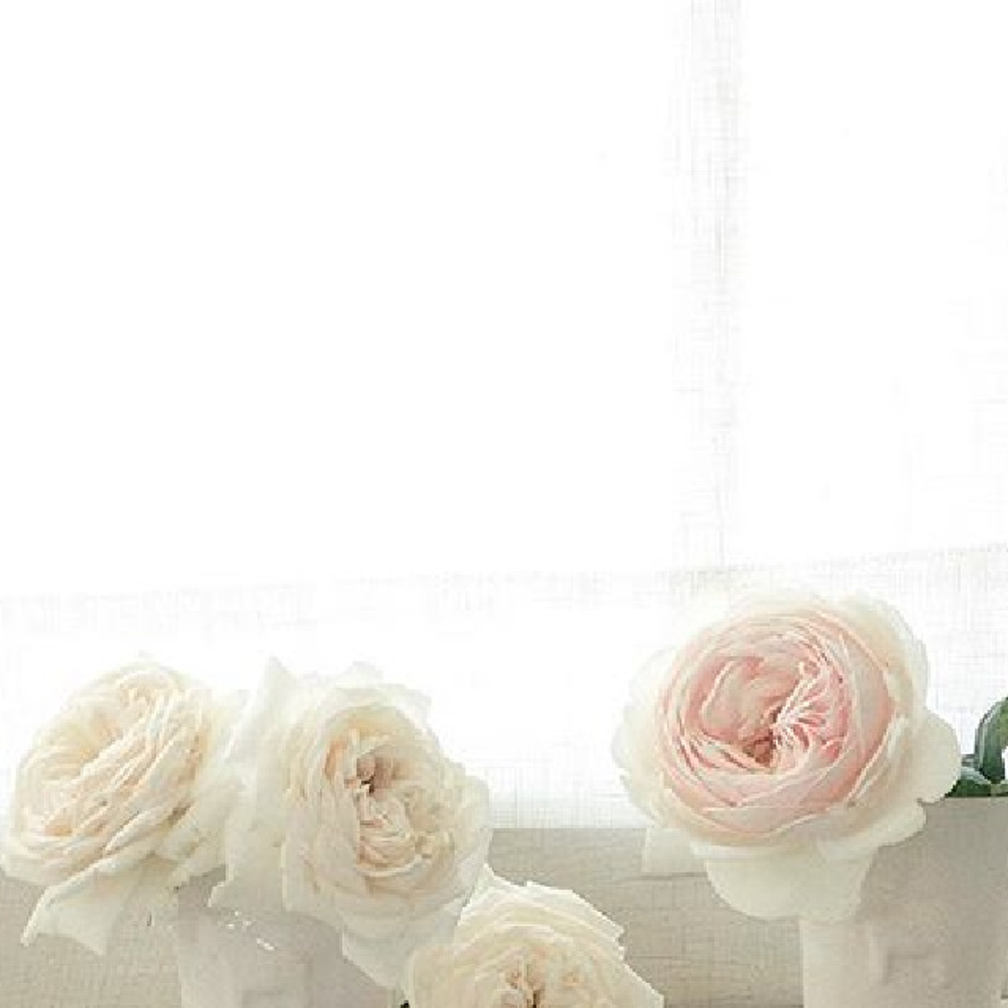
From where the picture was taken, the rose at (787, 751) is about 971mm away.
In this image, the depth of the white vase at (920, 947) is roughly 1014mm.
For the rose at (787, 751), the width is 92mm.
